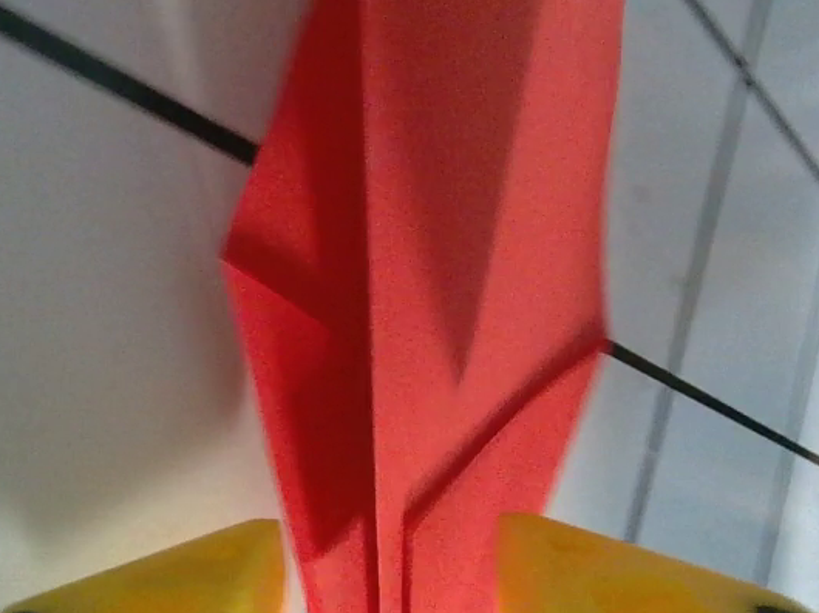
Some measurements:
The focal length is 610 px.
<question>The distance from the gripper fingertips to the red paper at column 453, row 257 is what? Round it.</question>
<answer>~5 cm</answer>
